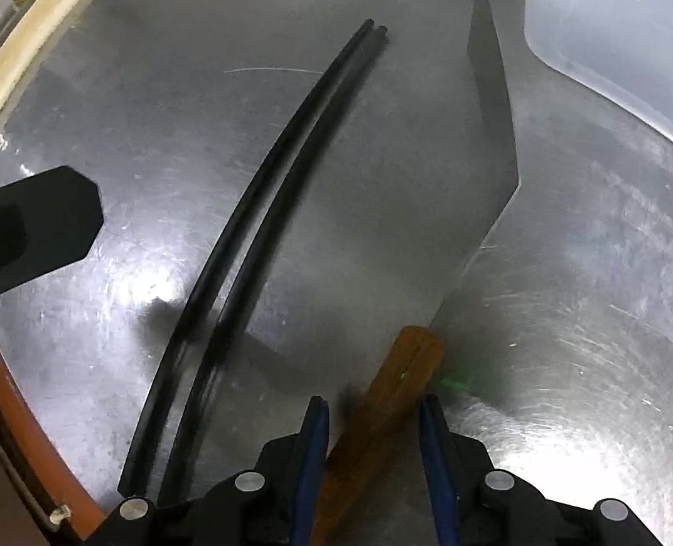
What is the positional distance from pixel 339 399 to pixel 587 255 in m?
0.099

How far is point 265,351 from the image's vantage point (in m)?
0.141

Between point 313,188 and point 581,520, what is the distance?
0.137 meters

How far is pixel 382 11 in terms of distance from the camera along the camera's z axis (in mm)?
152

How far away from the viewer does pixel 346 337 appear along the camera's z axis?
0.132m

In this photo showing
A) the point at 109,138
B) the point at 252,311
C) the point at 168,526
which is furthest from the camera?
the point at 109,138

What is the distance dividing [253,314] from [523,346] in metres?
0.098

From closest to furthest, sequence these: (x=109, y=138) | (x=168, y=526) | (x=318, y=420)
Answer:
(x=168, y=526), (x=318, y=420), (x=109, y=138)

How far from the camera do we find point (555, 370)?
0.349 ft

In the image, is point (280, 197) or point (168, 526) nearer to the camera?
point (168, 526)

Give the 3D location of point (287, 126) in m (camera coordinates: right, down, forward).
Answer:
(-0.022, -0.063, 0.156)

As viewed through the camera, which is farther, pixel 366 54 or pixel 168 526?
pixel 366 54

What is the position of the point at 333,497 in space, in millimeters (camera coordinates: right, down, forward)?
(-2, 70, 106)

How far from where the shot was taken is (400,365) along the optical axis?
0.370ft

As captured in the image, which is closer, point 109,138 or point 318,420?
point 318,420

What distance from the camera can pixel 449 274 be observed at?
0.124 metres

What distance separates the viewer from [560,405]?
104mm

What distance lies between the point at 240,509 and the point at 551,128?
5.94 inches

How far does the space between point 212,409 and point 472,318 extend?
0.345ft

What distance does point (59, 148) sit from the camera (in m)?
0.220

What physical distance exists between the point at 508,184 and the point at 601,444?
0.313 ft

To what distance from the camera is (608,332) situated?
0.335 feet

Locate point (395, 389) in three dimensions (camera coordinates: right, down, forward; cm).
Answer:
(1.8, 3.5, 11.0)
